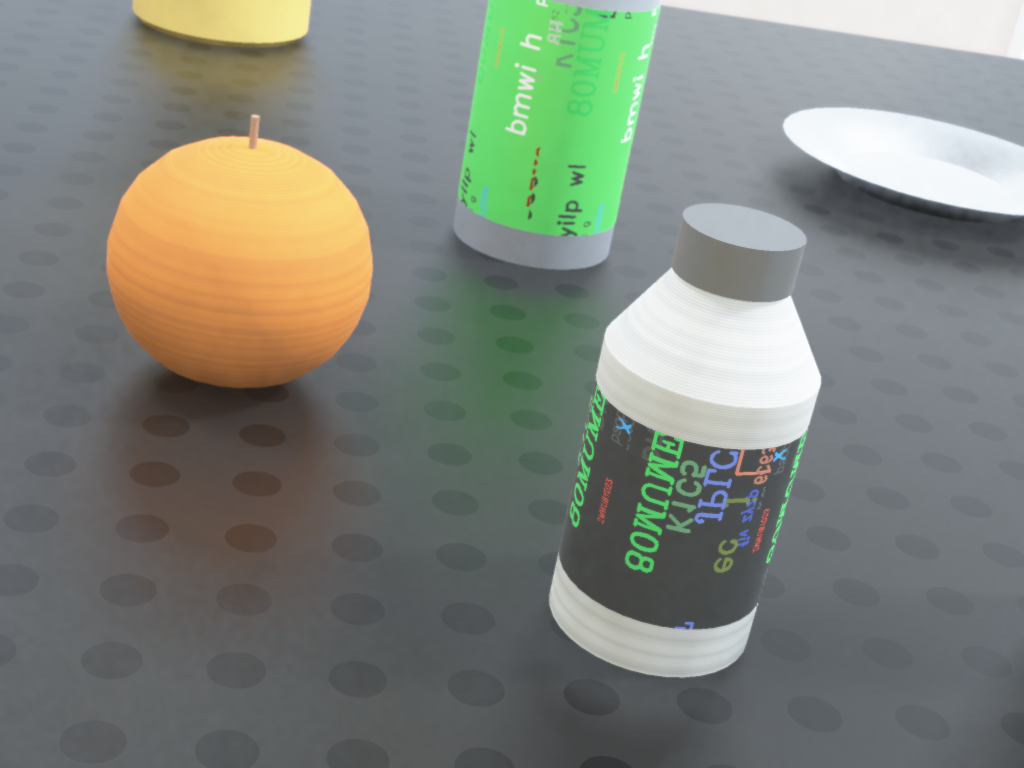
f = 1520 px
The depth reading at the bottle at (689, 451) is 36.0 cm.
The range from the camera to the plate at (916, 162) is 85.8 cm.
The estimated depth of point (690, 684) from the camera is 38.7 cm.
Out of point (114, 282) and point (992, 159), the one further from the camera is point (992, 159).
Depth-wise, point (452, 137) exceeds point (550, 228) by 14.8 cm.
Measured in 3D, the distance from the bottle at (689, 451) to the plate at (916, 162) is 55.0 cm.
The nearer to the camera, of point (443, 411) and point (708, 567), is point (708, 567).
